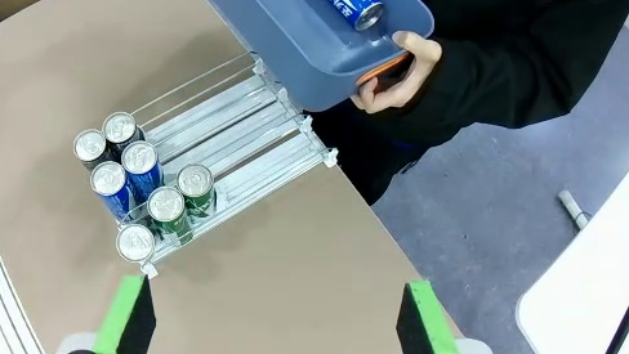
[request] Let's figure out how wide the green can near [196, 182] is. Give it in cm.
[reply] I'd put it at 4.7 cm.
